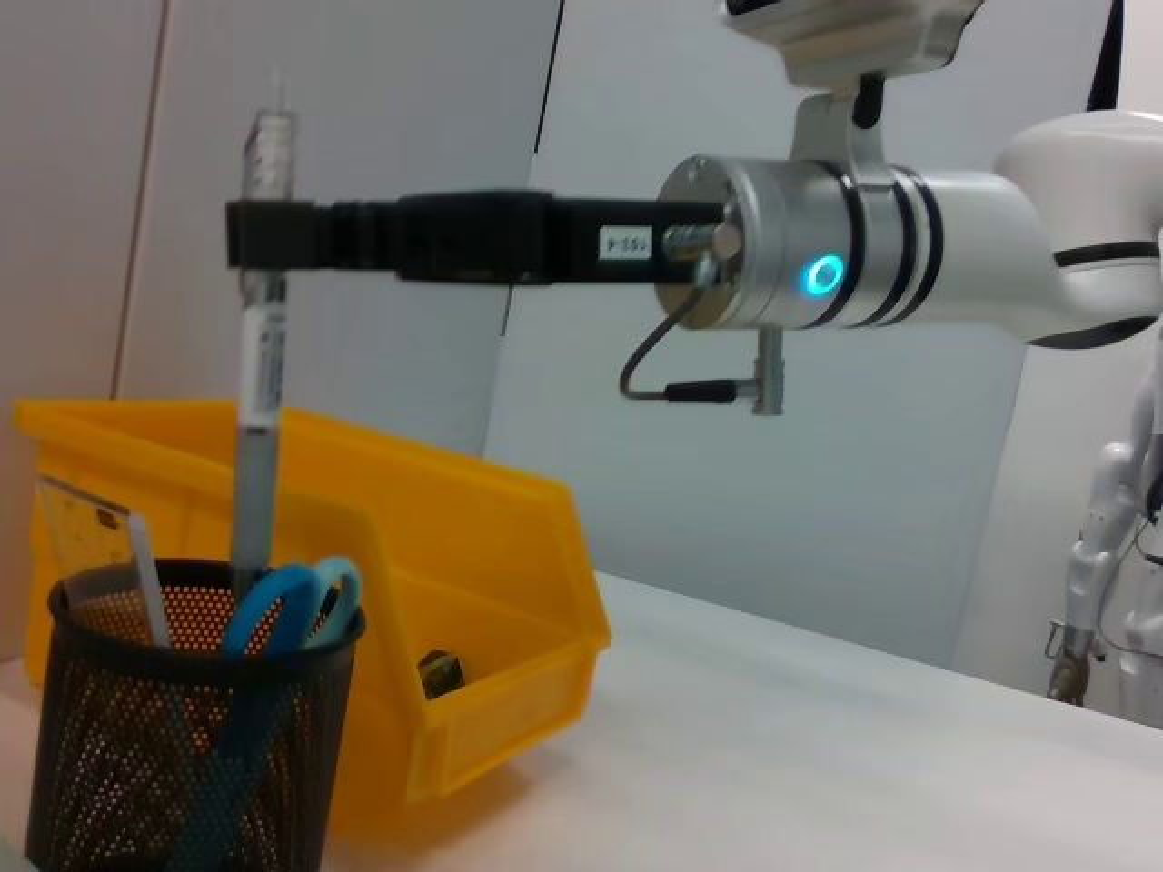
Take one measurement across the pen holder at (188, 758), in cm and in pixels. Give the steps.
Actual span: about 7.5 cm
Edges: (42, 708), (341, 737)
Apparent span = sqrt((341 - 42)^2 + (737 - 708)^2) = 300 px
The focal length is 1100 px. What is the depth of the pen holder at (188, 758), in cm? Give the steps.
Distance from the camera = focal length * actual span / apparent span = 1100 * 7.5 / 300 = 27.5 cm
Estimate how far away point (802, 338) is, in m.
0.83
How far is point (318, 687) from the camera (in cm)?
28.6
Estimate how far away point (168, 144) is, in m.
0.51
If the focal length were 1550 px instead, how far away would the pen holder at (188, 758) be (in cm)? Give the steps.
Distance from the camera = focal length * actual span / apparent span = 1550 * 7.5 / 300 = 38.8 cm
